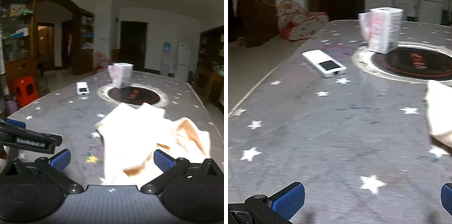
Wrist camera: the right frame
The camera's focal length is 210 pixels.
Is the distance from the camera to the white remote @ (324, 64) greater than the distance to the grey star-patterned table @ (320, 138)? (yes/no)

Yes

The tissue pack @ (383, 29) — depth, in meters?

0.503 m

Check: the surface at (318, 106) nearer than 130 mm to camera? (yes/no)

No

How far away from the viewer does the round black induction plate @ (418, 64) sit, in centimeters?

47.6 cm

